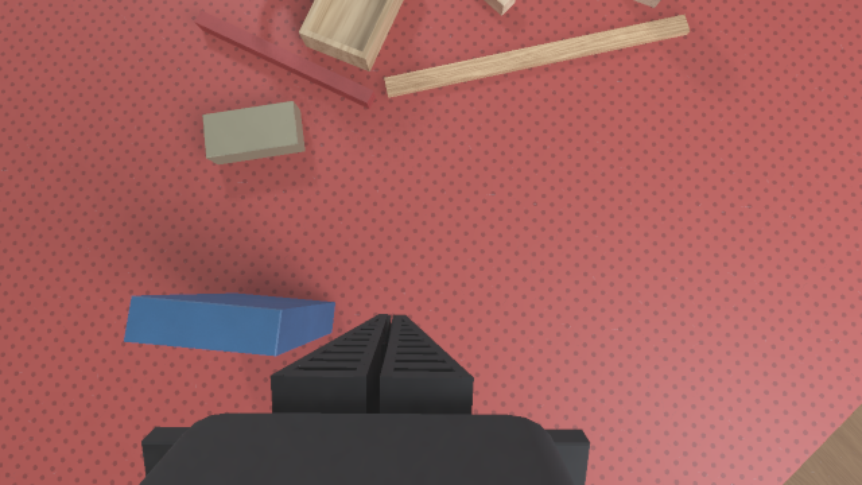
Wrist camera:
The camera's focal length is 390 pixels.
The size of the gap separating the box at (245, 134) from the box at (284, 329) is 11.9 cm.
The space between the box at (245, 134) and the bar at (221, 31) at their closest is 2.9 cm.
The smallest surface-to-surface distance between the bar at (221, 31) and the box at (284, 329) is 17.9 cm.
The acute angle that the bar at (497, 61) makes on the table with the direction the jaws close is 13°.
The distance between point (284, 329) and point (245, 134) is 19.7 cm.
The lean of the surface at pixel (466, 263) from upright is 90°.
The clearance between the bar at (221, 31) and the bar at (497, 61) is 1.1 cm.
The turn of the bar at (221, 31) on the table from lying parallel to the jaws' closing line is 25°.
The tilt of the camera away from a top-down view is 7°.
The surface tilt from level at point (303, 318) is 90°.
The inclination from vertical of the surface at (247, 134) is 90°.
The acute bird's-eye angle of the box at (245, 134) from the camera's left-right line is 9°.
